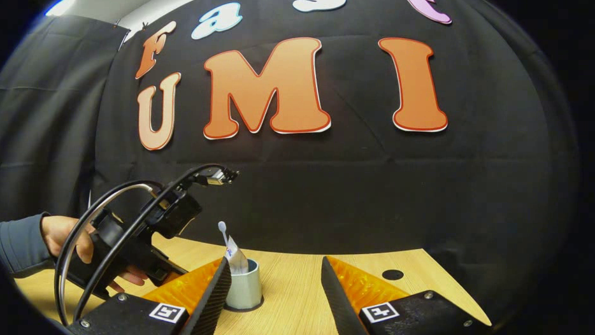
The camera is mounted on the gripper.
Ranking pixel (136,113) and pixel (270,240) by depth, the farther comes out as pixel (136,113).
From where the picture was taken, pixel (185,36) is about 562 millimeters away.
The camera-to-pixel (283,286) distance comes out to 345 millimeters.
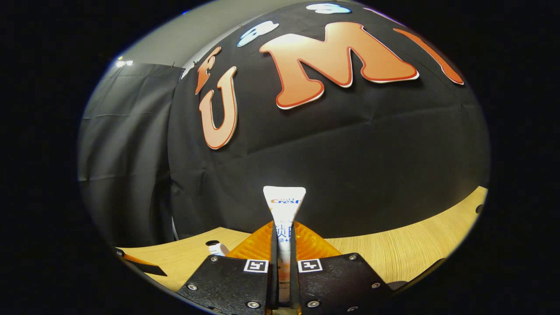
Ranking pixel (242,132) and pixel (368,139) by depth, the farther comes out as pixel (242,132).
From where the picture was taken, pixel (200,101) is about 546 millimeters away.
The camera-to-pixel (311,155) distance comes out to 289 millimeters.
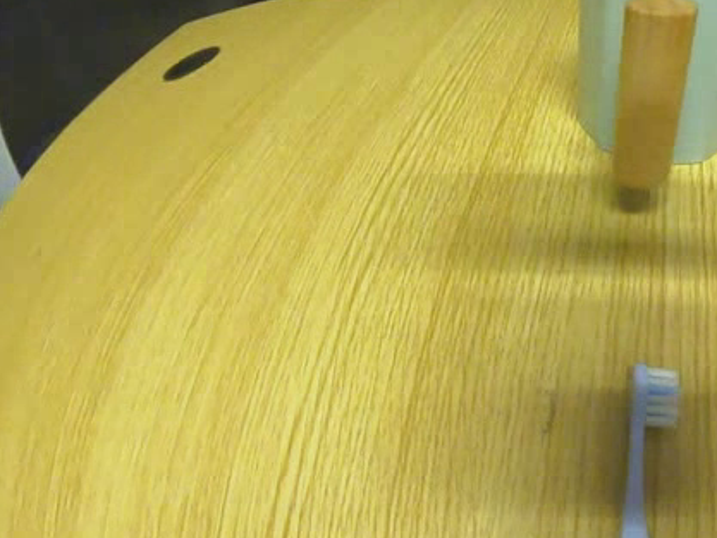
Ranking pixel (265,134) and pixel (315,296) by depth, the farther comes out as pixel (265,134).
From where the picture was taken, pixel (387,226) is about 263 millimeters away.
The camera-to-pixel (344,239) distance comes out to 268 millimeters.
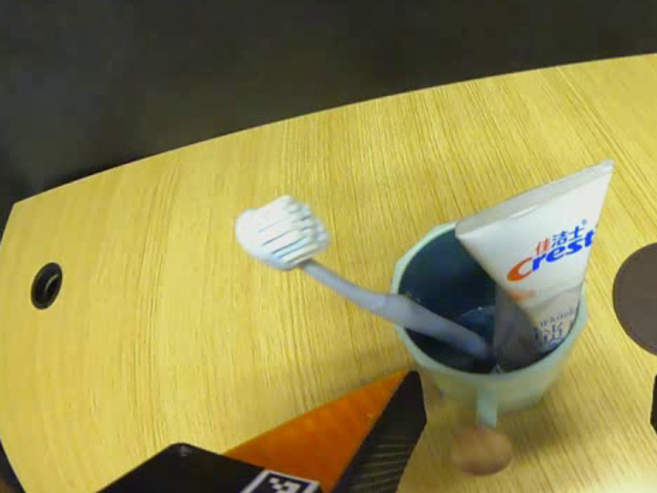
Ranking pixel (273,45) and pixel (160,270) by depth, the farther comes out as pixel (160,270).
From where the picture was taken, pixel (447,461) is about 239 millimeters away.
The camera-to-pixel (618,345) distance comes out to 234 millimeters.
